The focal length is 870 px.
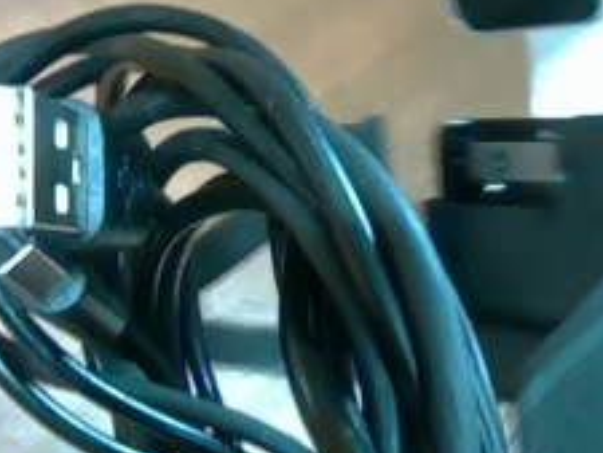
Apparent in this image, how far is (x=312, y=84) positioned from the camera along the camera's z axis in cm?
48.3

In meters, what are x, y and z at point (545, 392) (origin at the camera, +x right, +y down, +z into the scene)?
(0.029, 0.020, 0.101)

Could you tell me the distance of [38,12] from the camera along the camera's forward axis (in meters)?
0.40

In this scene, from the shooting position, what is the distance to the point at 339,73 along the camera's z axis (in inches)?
19.81

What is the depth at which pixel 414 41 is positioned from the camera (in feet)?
1.88

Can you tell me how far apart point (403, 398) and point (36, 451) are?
23.0 centimetres

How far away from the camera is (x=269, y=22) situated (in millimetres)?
492

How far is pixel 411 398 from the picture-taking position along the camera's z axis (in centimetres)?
8.3

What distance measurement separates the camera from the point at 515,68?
25.30 inches

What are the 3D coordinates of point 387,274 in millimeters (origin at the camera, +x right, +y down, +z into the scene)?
(9, 5, 86)

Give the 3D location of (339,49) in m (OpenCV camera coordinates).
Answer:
(0.024, -0.100, 0.517)

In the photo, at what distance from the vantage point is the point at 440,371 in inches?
3.23

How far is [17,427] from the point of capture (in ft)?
0.95
